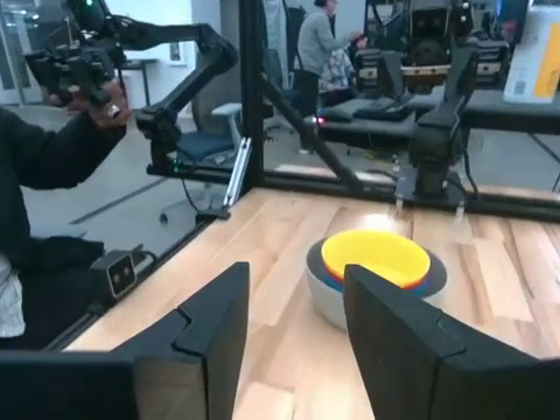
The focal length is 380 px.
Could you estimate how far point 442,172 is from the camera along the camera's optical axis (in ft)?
2.34

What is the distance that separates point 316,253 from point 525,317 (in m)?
0.25

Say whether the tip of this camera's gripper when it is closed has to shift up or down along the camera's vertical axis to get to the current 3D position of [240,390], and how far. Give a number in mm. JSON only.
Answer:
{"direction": "down", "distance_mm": 146}

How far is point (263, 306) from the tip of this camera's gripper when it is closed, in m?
0.36

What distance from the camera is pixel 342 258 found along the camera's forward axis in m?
0.43

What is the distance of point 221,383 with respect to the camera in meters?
0.07

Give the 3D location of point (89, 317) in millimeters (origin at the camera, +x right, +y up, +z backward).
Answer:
(-223, -126, -432)

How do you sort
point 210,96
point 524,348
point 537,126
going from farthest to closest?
point 210,96
point 537,126
point 524,348

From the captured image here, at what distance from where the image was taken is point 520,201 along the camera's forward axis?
72.2 centimetres

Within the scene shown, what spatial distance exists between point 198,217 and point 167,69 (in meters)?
4.72

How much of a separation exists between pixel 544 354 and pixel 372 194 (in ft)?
1.39

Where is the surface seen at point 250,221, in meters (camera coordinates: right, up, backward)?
(-0.054, -0.020, -0.675)

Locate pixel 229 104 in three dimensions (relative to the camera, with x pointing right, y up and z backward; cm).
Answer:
(-31.3, 64.8, -231.8)

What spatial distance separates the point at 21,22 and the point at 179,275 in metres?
4.72

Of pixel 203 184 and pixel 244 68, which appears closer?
pixel 244 68

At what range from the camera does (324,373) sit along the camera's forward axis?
1.186 feet

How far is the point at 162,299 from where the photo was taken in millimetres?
466

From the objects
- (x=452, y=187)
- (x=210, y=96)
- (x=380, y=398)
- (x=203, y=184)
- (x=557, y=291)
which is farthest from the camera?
(x=210, y=96)

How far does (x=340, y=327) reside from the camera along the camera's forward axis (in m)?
0.41

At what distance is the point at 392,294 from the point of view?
3.30 inches

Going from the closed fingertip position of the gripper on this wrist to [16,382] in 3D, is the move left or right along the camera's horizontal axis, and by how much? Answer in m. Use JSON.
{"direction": "left", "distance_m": 0.031}

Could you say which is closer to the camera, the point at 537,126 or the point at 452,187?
the point at 452,187

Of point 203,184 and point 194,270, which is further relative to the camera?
point 203,184

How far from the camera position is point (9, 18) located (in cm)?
382.7

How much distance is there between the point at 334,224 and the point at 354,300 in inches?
22.62

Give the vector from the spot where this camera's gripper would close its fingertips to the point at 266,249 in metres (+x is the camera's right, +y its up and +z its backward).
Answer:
(-0.028, -0.041, -0.476)

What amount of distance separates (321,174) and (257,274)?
0.40m
